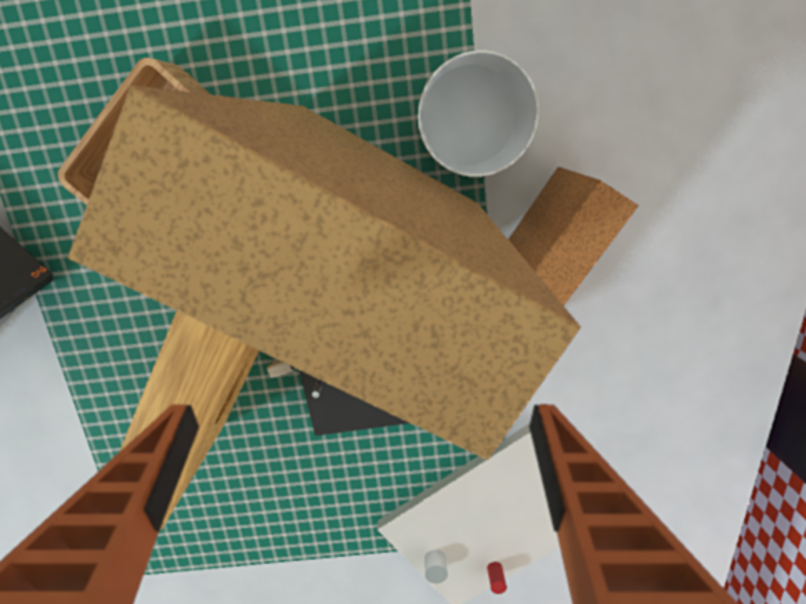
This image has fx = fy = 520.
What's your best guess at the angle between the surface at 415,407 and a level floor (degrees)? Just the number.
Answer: 0
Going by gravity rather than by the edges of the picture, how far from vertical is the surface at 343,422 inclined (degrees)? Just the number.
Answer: 90
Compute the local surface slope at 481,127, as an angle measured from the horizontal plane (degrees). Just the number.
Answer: 0
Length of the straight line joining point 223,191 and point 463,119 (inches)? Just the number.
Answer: 10
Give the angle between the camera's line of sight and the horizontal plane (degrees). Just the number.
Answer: 70
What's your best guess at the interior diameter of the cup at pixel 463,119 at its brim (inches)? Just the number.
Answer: 3
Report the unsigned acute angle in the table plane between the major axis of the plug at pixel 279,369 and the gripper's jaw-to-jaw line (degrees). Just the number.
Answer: 19
